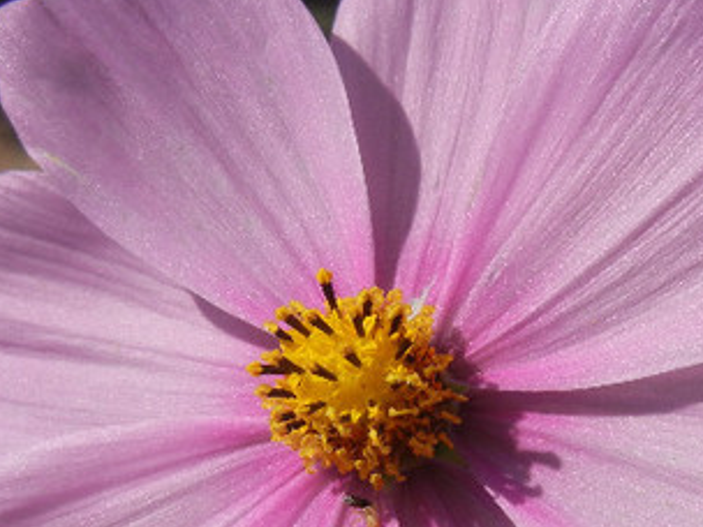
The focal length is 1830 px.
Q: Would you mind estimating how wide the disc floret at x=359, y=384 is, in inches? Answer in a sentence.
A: The disc floret at x=359, y=384 is roughly 0.5 in across.
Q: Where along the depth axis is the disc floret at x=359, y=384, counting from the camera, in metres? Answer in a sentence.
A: The range from the camera to the disc floret at x=359, y=384 is 0.125 m.
